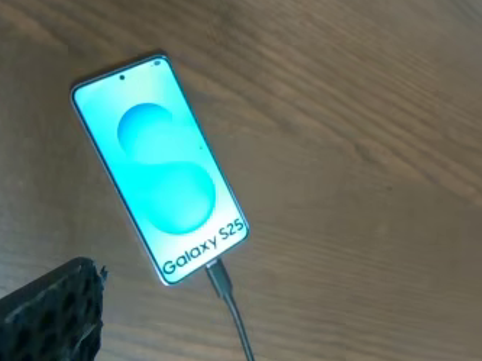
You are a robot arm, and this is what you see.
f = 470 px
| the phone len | 15 cm. |
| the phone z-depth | 31 cm. |
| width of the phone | 7 cm. |
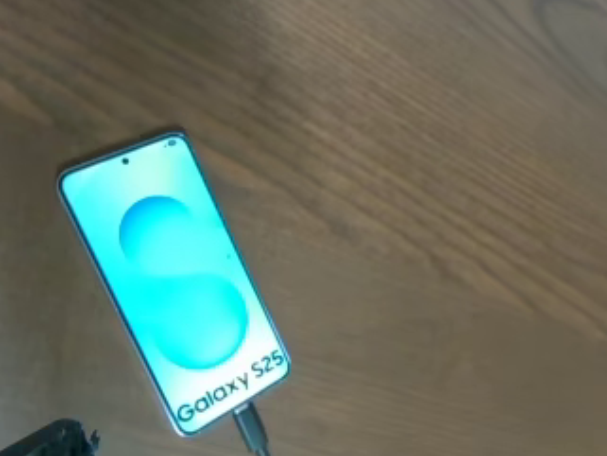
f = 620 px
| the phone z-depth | 31 cm. |
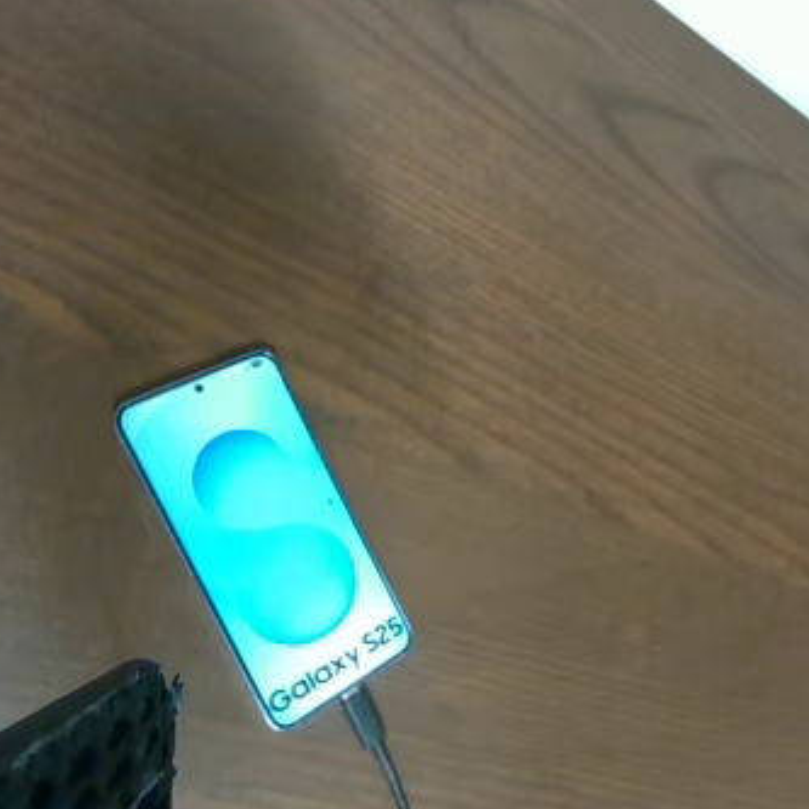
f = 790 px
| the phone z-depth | 32 cm. |
